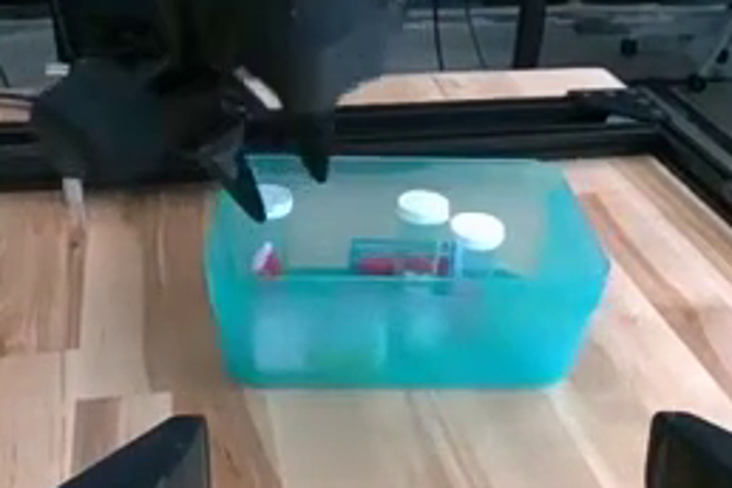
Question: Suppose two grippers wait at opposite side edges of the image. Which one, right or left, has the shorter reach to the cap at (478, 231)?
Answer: Right

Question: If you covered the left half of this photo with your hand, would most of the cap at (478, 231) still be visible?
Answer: Yes

